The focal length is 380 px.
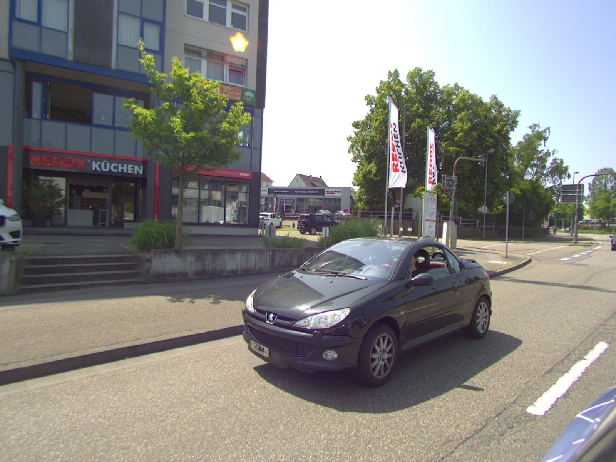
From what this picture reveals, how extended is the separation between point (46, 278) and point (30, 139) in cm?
1276

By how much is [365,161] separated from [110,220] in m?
36.9

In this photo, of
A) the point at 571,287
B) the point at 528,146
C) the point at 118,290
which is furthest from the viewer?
the point at 528,146

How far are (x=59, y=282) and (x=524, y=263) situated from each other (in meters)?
16.2

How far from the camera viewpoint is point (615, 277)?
12.2 meters

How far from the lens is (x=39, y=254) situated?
28.5ft

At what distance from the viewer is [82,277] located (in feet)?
25.8

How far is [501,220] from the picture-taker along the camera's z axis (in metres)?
49.7

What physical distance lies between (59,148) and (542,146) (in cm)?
5780

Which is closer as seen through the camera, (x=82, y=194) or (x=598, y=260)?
(x=598, y=260)

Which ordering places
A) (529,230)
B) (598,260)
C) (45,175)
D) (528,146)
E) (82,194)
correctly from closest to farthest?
(598,260) < (45,175) < (82,194) < (529,230) < (528,146)

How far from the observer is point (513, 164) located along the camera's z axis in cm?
5055

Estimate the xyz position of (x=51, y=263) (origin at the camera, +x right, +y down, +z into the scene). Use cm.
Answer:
(-565, 68, 804)

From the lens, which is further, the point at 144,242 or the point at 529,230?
the point at 529,230

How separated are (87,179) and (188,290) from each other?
15111 millimetres

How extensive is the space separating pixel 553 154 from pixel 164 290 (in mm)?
61184

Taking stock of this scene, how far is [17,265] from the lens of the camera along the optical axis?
23.7 ft

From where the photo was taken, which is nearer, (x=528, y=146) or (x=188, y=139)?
(x=188, y=139)

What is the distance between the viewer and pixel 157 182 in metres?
19.4

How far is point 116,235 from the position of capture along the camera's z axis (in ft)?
55.6

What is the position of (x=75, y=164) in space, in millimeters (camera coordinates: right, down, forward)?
(-11097, -3062, 17441)

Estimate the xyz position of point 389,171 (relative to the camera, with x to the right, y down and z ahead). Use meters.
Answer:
(3.81, -2.73, 18.35)

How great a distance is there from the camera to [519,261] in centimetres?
1637
